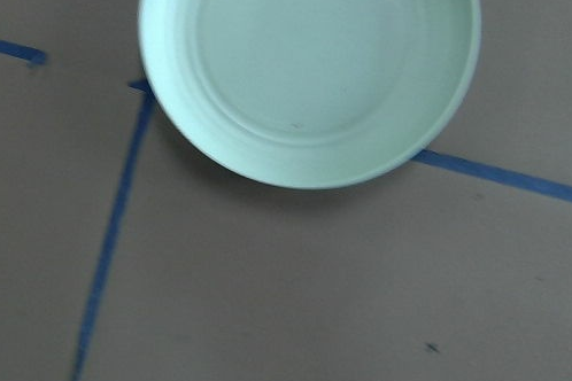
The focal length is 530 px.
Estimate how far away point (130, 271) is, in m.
0.399
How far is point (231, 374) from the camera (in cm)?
38.2
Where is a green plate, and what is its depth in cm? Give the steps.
Position in the image: (311, 15)
Opposite edges: (139, 26), (479, 26)
Span in the image = 479 − 139 = 340 px
Real span ≈ 22.9 cm
Distance from the camera = focal length × real span / span in the image = 530 × 22.9 / 340 = 35.7 cm
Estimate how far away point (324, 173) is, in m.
0.357
